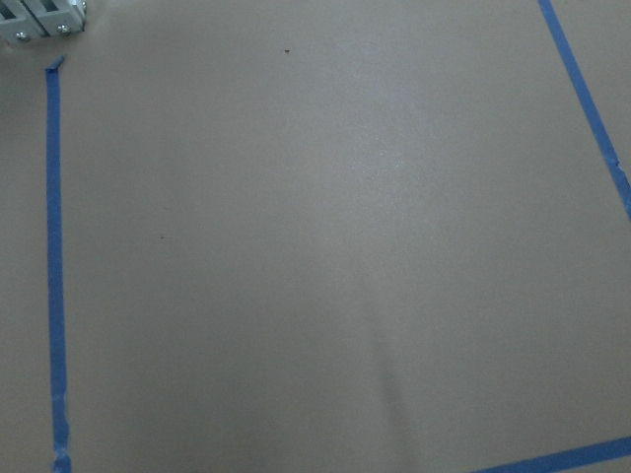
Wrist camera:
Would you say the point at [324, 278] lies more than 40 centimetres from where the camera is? No
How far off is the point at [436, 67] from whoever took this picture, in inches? Approximately 14.1 inches
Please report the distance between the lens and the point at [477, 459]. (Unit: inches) Approximately 10.6 inches
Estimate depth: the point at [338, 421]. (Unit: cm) Approximately 27.8 centimetres
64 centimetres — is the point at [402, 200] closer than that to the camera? Yes
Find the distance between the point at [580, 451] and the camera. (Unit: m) Approximately 0.270 metres
